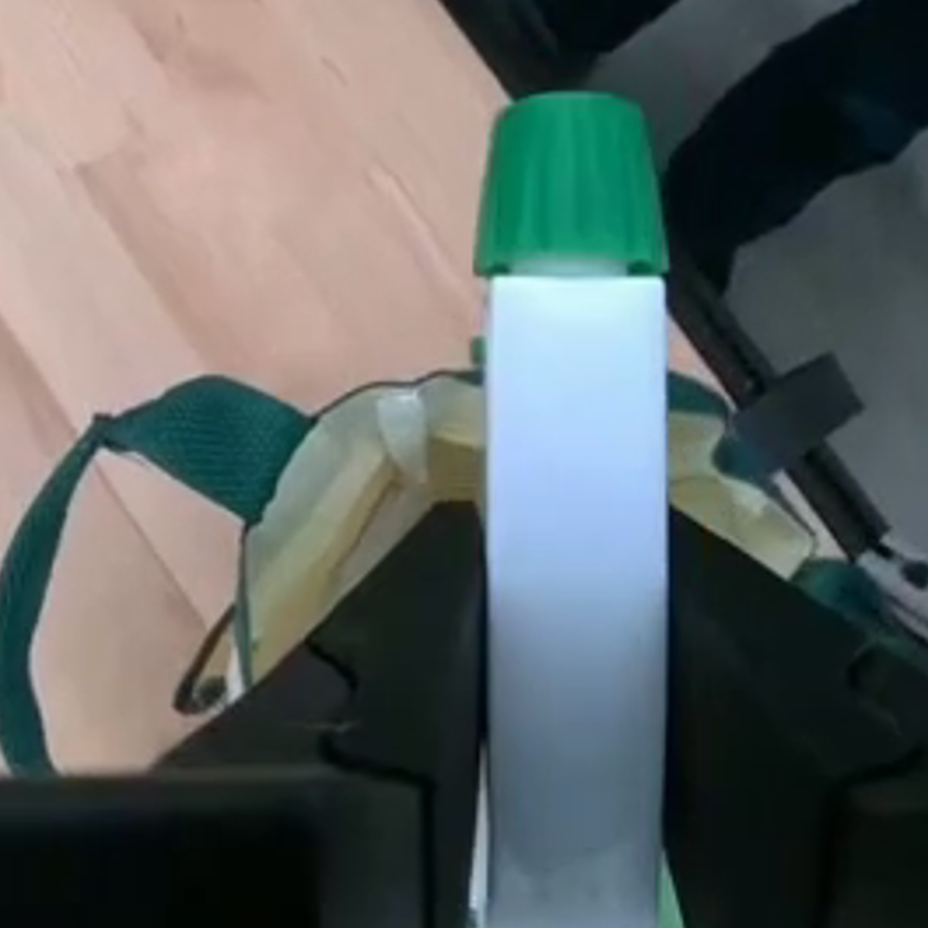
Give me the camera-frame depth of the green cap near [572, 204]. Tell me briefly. Roughly 0.087 meters from the viewpoint.
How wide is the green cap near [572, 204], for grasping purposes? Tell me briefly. 0.014 meters, roughly.
